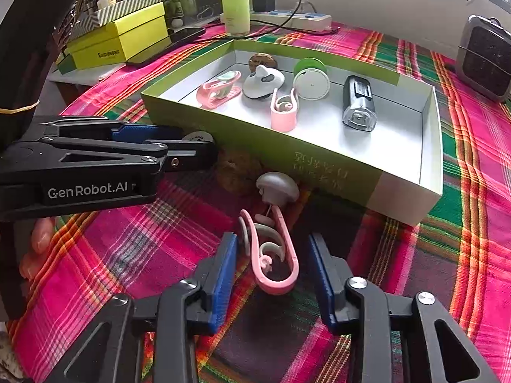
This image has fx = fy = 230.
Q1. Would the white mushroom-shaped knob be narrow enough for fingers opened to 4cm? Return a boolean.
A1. true

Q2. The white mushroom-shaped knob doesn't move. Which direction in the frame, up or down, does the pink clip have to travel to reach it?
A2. up

